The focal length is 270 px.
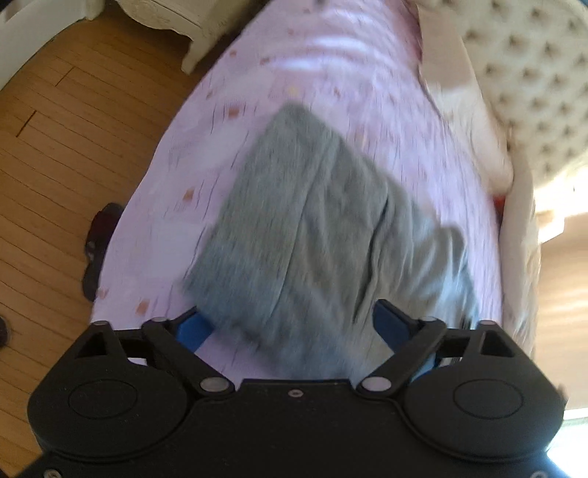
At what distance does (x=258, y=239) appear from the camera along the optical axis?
0.149 m

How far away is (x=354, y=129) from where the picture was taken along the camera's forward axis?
23.4 cm

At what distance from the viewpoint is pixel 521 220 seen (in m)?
0.718

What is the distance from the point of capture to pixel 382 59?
13.02 inches

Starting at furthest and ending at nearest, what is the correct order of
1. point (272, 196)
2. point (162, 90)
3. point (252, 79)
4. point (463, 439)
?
1. point (162, 90)
2. point (252, 79)
3. point (272, 196)
4. point (463, 439)

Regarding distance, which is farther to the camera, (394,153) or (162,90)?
(162,90)

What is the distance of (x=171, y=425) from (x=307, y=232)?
13.0 cm

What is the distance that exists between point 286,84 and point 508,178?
0.900m

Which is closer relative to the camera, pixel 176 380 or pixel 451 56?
pixel 176 380

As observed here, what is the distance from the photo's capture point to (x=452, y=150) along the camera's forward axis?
47.9cm

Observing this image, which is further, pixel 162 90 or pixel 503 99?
pixel 503 99

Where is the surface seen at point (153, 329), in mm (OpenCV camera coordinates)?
(-51, 31, 85)

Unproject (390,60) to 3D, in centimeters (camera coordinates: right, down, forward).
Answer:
(15.0, -29.4, 35.5)

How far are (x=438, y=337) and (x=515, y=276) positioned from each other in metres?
0.908

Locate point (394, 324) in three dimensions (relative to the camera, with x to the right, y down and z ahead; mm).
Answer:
(43, 36, 113)

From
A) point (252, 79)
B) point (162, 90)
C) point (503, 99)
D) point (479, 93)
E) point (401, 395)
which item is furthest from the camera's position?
point (503, 99)

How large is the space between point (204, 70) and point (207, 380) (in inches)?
35.77

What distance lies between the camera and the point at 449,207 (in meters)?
0.383

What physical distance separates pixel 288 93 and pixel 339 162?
0.073 meters

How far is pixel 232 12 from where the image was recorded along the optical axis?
0.507 metres

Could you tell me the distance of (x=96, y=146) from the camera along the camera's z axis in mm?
501

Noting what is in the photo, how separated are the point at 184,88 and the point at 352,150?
70.9 centimetres

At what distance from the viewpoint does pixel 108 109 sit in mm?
520
